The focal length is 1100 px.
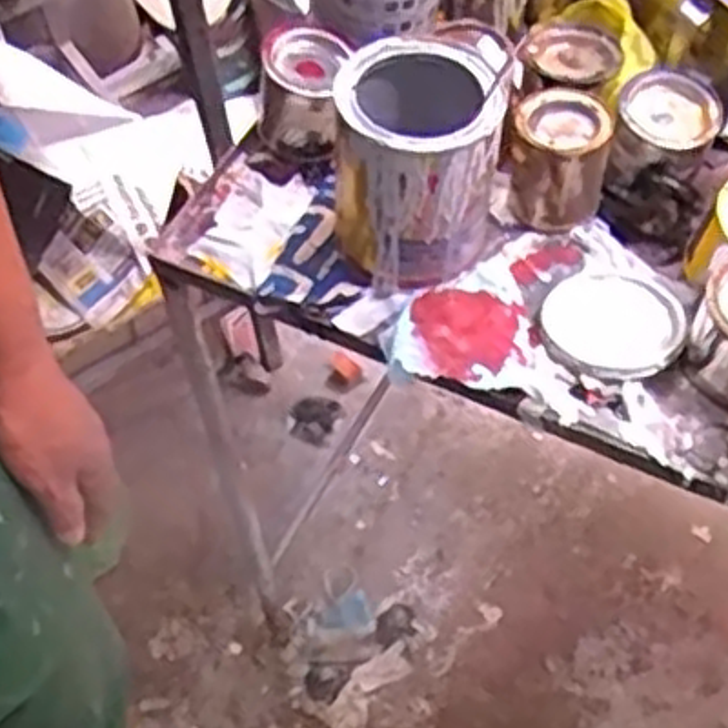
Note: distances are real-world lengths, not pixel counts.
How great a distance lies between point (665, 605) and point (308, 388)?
556 mm

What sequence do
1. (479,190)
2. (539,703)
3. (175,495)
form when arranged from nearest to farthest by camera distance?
(479,190) < (539,703) < (175,495)

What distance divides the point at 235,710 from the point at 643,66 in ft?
2.86

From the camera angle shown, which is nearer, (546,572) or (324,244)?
(324,244)

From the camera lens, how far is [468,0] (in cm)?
86.1

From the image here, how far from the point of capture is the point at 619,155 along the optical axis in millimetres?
778

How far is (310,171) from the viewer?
845 mm

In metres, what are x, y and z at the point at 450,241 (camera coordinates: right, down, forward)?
(0.058, -0.081, 0.730)

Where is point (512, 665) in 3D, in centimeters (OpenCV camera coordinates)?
(17.7, 35.9, 129.0)

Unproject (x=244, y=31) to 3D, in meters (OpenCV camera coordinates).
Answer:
(-0.186, -0.519, 1.744)

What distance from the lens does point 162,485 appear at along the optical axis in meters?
1.43

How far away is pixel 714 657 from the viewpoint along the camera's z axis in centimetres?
126.1

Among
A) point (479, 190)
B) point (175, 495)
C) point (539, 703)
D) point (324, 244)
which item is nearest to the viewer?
point (479, 190)

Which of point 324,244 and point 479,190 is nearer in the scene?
point 479,190

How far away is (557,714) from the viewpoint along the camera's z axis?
1245 mm

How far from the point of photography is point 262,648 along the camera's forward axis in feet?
4.36

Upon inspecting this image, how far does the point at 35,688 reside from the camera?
0.71 metres

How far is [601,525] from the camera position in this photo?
4.529 feet

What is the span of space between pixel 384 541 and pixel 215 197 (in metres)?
0.68

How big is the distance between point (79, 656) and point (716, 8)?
62.6cm

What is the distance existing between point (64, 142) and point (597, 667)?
3.059 feet

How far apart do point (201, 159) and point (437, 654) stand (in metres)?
0.75

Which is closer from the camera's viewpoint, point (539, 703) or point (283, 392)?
point (539, 703)
